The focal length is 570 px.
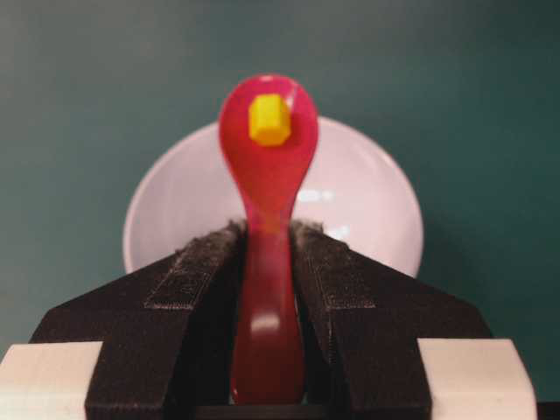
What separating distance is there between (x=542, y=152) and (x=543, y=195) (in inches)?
1.51

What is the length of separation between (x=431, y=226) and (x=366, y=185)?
0.073 meters

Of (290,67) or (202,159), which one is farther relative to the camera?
(290,67)

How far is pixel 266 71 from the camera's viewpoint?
46.8cm

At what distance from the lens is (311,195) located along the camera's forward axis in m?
0.360

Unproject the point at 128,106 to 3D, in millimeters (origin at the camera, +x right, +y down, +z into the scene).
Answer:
(-118, -89, 454)

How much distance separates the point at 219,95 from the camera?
17.92 inches

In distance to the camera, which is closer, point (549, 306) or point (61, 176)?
point (549, 306)

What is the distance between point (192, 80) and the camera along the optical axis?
466 millimetres

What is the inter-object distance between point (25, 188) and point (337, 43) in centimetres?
27.5

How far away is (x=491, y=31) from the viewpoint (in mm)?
481

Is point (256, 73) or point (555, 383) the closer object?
point (555, 383)

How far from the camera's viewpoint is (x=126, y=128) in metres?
0.441

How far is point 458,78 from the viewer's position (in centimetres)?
45.3

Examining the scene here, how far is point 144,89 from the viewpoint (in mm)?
464

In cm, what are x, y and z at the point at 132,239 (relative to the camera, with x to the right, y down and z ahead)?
(-7.7, 1.1, 30.6)

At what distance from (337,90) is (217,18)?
14.0 cm
